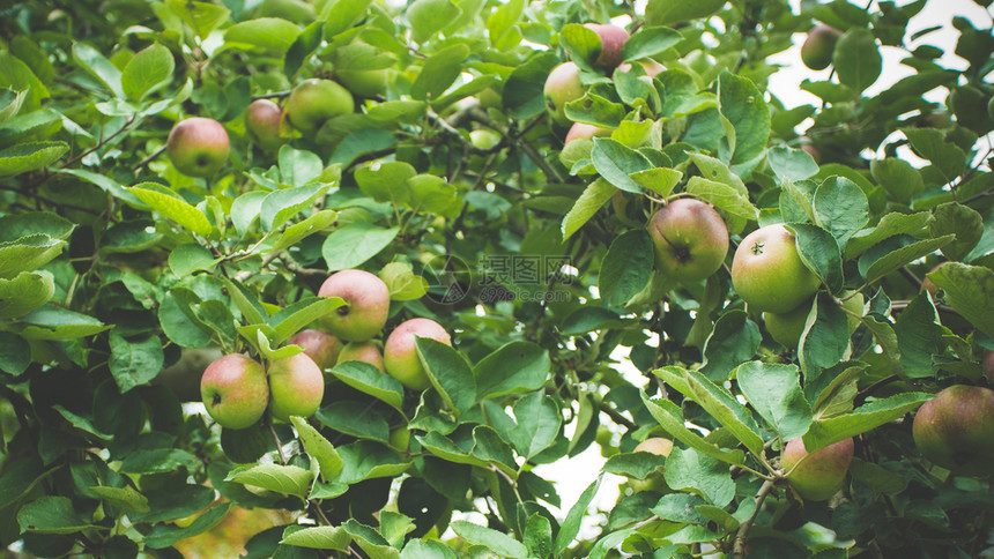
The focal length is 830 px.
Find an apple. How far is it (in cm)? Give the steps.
Position in the image: (772, 270)
Edges: (749, 233), (793, 308)
Size in pixels = √((793 - 749)² + (308 - 233)²) = 87 px
Actual size ≈ 7.1 cm
Depth = focal length · actual size / size in pixels = 830 · 7.1 / 87 = 67.7 cm
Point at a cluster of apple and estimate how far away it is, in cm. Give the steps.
Position in the image: (320, 355)
Edges: (205, 405), (431, 320)
Size in pixels = √((431 - 205)² + (405 - 320)²) = 241 px
Actual size ≈ 23.9 cm
Depth = focal length · actual size / size in pixels = 830 · 23.9 / 241 = 82.3 cm
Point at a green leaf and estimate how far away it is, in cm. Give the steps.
Position in the image: (862, 419)
Edges: (805, 441), (931, 394)
Size in pixels = √((931 - 805)² + (441 - 394)²) = 134 px
Actual size ≈ 9.5 cm
Depth = focal length · actual size / size in pixels = 830 · 9.5 / 134 = 58.8 cm
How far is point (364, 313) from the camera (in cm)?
82.5
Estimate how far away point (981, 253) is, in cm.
72.6
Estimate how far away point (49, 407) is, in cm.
84.8
